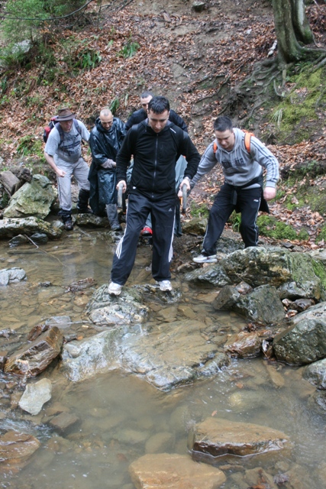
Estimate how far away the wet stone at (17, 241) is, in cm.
707.8
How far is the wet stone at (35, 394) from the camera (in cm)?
320.3
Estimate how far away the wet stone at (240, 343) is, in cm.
384.2
